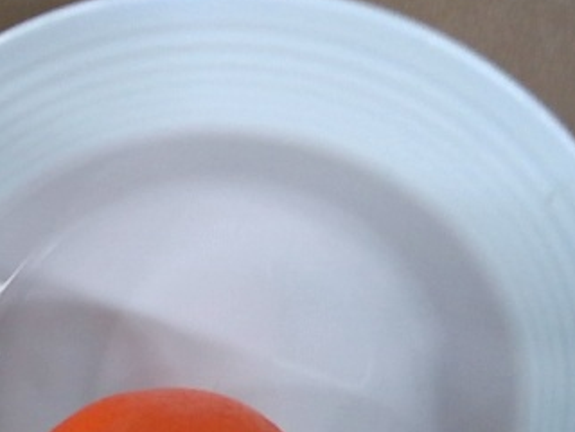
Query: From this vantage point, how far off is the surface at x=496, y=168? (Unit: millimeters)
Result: The depth is 161mm.
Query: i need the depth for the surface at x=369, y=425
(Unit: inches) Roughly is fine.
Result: Approximately 8in.
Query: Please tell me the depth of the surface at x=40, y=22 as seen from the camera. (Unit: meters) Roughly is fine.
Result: Approximately 0.15m.
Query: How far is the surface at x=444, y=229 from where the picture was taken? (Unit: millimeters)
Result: Somewhere near 170mm.
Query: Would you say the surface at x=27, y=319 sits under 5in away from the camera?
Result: no
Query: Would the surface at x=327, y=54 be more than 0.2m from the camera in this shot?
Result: no
